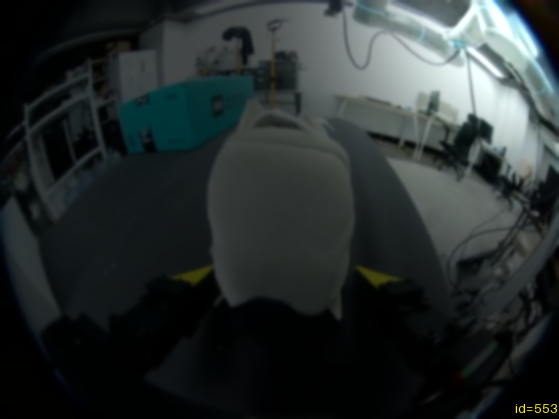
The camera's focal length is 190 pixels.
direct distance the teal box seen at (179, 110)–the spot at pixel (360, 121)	313 centimeters
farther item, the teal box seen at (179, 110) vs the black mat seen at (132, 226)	the teal box
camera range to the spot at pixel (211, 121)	39 centimeters
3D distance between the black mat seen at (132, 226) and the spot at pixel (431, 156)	385 centimeters
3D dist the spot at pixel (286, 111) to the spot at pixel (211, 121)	282 centimeters
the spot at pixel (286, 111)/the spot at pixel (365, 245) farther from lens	the spot at pixel (286, 111)
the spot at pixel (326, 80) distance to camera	238 centimeters
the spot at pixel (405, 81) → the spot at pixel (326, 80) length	139 centimeters
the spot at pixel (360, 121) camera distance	273 centimeters
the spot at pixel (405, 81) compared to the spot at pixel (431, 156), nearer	the spot at pixel (405, 81)
